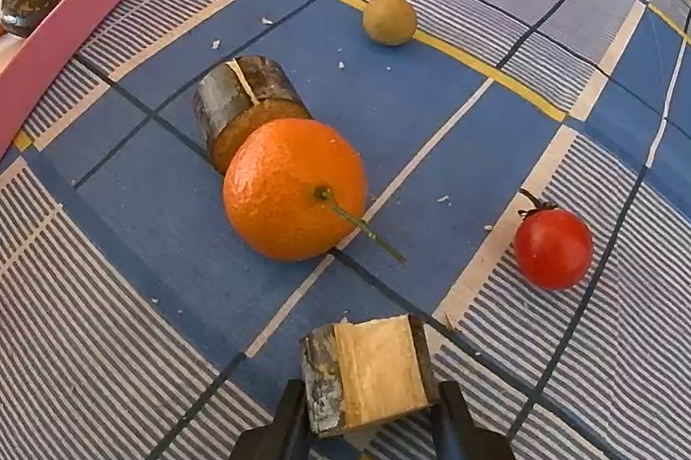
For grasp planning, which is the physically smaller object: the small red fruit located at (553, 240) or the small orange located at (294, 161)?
The small red fruit.
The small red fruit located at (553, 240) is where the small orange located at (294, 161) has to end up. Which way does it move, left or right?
Right.
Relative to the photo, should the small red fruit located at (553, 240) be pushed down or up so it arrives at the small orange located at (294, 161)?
Up.
